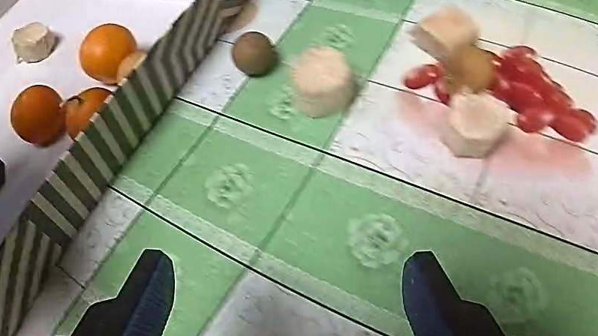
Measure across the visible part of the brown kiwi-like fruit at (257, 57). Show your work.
True span ≈ 2.5 cm
Endpoints: (237, 37), (272, 72)
Span in pixels = √((272 - 237)² + (72 - 37)²) = 49 px
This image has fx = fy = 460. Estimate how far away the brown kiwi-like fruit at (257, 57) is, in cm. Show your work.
Distance from the camera = focal length · true span / span in pixels = 460 · 2.5 / 49 = 23.5 cm
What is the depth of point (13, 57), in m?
0.292
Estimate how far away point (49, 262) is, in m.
0.182
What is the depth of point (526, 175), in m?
0.172
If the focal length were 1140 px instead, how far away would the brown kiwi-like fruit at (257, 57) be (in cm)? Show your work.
Distance from the camera = focal length · true span / span in pixels = 1140 · 2.5 / 49 = 58.2 cm
